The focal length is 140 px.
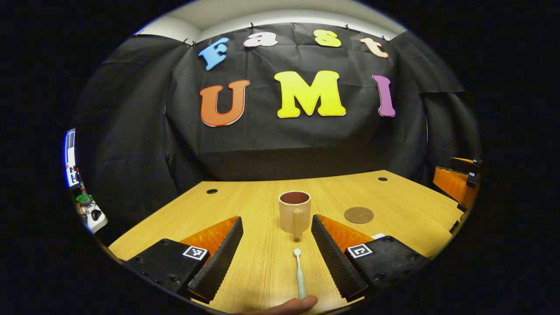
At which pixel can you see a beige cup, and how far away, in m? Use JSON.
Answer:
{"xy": [294, 211], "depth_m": 0.241}

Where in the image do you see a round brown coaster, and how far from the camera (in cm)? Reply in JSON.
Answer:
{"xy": [358, 215], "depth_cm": 30.3}

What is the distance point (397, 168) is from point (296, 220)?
750 millimetres

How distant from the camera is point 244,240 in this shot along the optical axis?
0.833 ft

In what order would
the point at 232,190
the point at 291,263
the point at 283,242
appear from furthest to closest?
the point at 232,190
the point at 283,242
the point at 291,263

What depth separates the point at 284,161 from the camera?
0.65 meters

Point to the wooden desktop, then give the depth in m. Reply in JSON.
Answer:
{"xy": [393, 201], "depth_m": 0.318}

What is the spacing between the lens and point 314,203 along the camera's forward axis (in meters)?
0.40

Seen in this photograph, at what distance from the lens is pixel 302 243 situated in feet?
0.79

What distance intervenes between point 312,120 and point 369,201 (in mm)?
468

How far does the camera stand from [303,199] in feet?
1.00

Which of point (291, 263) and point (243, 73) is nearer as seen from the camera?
point (291, 263)

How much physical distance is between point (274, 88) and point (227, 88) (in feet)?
0.83

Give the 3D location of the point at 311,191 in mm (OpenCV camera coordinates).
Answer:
(123, 126, 497)

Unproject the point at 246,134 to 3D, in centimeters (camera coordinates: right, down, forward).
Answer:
(-15.0, -14.3, 64.0)

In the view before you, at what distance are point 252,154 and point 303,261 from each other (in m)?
0.55

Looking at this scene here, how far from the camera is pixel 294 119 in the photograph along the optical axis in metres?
0.63

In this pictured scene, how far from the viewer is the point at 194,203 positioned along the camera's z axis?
412 millimetres

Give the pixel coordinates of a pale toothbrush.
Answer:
[299, 274]

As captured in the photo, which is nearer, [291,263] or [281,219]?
[291,263]

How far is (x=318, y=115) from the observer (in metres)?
0.61
